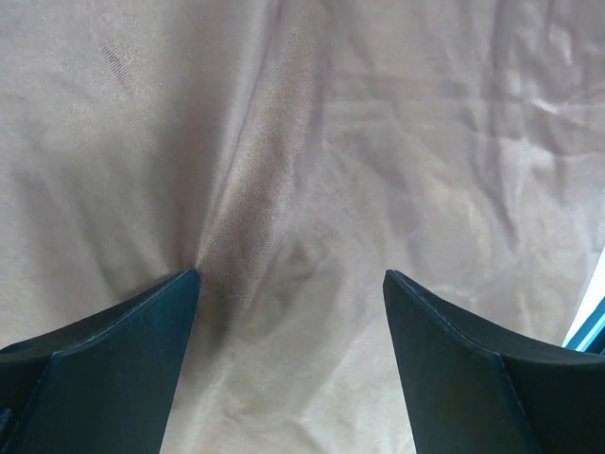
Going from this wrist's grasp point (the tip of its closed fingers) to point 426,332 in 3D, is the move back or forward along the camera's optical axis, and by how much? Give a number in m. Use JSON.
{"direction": "back", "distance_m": 0.049}

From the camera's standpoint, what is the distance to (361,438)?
0.721 feet

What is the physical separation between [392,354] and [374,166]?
4.30 inches

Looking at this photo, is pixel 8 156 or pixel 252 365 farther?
pixel 252 365

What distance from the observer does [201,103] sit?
5.45 inches

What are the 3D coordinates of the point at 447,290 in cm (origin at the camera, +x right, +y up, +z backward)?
(8.5, -3.5, -22.1)

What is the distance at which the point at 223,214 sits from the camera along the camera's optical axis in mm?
152

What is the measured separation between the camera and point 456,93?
189 mm

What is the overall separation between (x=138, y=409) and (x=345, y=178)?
121 mm

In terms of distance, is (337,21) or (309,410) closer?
(337,21)

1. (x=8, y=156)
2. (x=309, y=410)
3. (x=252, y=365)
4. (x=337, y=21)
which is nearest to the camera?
(x=8, y=156)

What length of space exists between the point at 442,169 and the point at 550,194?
10.0cm

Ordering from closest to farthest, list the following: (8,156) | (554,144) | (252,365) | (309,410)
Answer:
(8,156) → (252,365) → (309,410) → (554,144)

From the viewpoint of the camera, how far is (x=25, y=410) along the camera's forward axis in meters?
0.060

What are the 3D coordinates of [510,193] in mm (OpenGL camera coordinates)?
(126, 23, -225)

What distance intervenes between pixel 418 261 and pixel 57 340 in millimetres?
172

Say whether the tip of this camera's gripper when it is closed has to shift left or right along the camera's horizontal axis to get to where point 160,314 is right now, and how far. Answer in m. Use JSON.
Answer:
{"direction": "left", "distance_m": 0.038}

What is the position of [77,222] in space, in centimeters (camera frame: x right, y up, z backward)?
(-8.1, 0.3, -13.0)

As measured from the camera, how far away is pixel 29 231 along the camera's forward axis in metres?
0.125

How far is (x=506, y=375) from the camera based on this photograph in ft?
0.200

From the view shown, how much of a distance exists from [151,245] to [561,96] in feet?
0.812

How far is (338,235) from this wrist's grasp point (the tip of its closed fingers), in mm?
41

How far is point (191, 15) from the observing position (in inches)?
5.12

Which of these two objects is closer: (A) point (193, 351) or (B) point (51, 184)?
(B) point (51, 184)

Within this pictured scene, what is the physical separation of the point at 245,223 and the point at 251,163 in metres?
0.025

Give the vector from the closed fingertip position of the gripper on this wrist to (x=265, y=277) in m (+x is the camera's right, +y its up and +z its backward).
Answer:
(-0.012, -0.002, -0.018)

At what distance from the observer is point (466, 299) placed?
230mm
